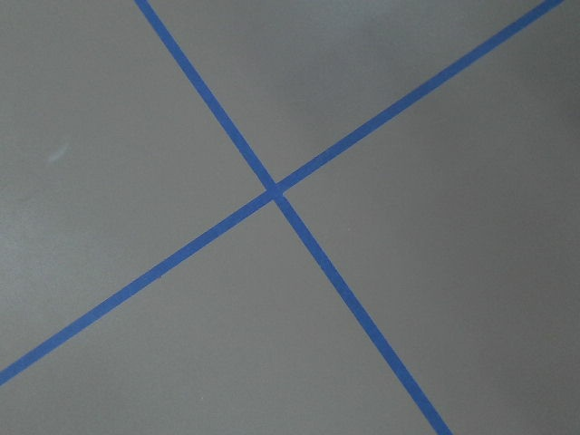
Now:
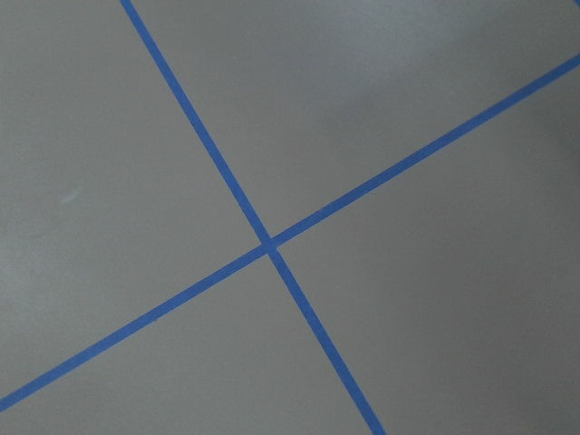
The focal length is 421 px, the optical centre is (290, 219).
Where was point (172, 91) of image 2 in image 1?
[159, 36]
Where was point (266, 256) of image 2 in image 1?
[272, 202]
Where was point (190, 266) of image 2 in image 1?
[193, 219]
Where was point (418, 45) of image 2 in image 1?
out of view
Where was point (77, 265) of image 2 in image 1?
[71, 226]
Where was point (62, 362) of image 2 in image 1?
[64, 328]
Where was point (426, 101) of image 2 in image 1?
[430, 29]
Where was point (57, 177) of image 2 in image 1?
[42, 134]
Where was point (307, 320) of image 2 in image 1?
[320, 265]
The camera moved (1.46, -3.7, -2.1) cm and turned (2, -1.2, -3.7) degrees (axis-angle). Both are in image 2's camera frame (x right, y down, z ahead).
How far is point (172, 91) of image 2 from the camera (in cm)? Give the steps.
In image 1: (159, 36)
Lens distortion: small
With the camera's turn undone = (159, 36) rotated by (-2, 1.2, 3.7) degrees = (182, 47)
Parallax in y = 47 - 91 = -44 px
Pixels from centre = 47 - 219 = -172 px
Depth = (focal length · move down - pixels from centre · move ahead) / parallax = (421 · (-3.7) - (-172) · (-2.1)) / (-44) = (-1557.7 - 361.2) / (-44) = -1918.9 / (-44) = 43.6 cm
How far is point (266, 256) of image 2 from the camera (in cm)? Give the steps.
In image 1: (272, 202)
Lens distortion: small
With the camera's turn undone = (272, 202) rotated by (-2, 1.2, 3.7) degrees = (281, 216)
Parallax in y = 216 - 256 = -40 px
Pixels from centre = 216 - 219 = -3 px
Depth = (focal length · move down - pixels from centre · move ahead) / parallax = (421 · (-3.7) - (-3) · (-2.1)) / (-40) = (-1557.7 - 6.3) / (-40) = -1564 / (-40) = 39.1 cm
